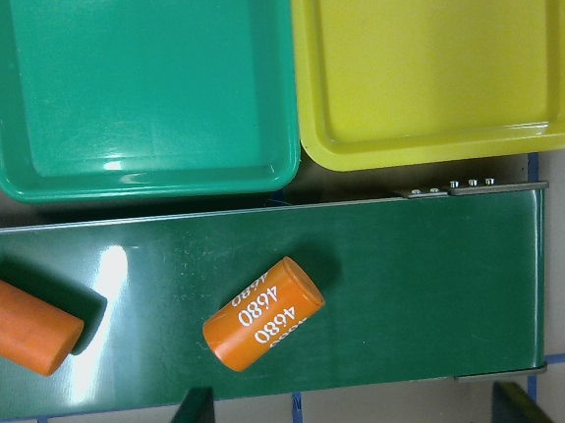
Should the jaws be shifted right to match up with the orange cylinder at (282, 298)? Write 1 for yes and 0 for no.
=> 0
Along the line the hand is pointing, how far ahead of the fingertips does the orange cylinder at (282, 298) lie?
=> Around 16.6 centimeters.
